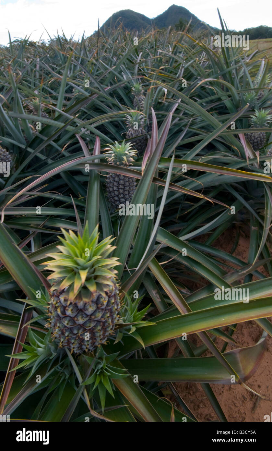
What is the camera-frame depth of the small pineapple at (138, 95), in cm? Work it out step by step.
Edges: (137, 83), (140, 111)
Physical size across the view ~ 28.1 cm
Apparent size = sqrt((140 - 137)**2 + (111 - 83)**2) = 28 px
Focal length ~ 260 px
Distance = focal length * physical size / apparent size = 260 * 28.1 / 28 = 260.9 cm
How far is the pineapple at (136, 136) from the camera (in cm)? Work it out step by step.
Edges: (132, 111), (140, 156)
Physical size across the view ~ 37.2 cm
Apparent size = sqrt((140 - 132)**2 + (156 - 111)**2) = 46 px
Distance = focal length * physical size / apparent size = 260 * 37.2 / 46 = 210.3 cm
